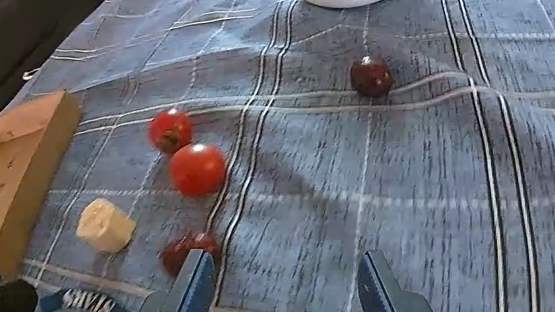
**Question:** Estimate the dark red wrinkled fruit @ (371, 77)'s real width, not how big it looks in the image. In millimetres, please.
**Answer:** ~27 mm

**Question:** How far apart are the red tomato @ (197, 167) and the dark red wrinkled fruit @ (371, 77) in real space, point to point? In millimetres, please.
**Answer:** ~121 mm

